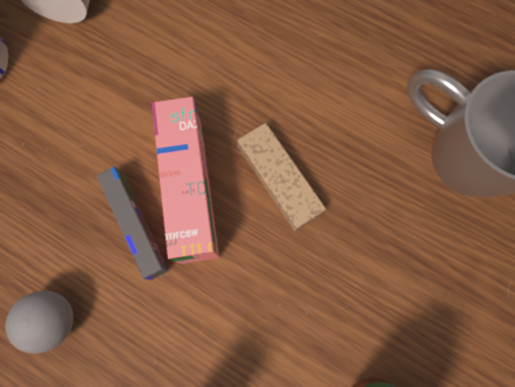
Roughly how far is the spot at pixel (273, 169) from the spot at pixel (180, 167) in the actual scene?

Around 71 mm.

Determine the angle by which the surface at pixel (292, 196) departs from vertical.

Around 90 deg.

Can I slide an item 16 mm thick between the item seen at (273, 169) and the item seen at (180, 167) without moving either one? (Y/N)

Y.

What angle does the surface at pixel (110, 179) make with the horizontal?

Around 0 deg.

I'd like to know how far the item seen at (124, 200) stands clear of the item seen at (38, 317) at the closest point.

Around 53 mm.

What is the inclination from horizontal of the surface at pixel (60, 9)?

Around 90 deg.

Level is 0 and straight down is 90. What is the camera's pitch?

Around 76 deg.

